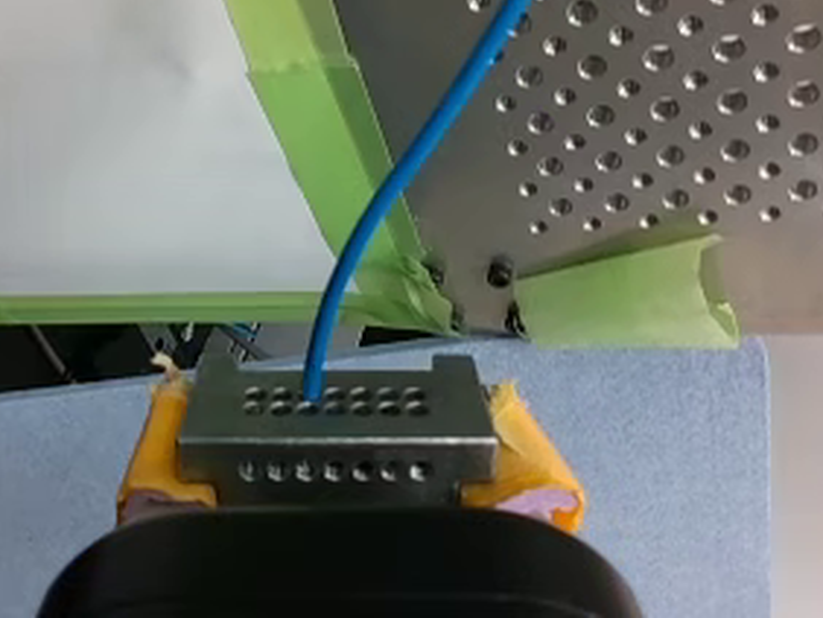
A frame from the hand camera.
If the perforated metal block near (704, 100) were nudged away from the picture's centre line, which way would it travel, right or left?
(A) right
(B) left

A

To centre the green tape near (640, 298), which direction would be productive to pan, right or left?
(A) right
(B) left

A

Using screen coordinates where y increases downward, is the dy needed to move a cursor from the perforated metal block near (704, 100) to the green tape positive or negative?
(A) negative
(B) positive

B

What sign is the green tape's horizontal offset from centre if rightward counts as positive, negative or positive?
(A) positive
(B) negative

A

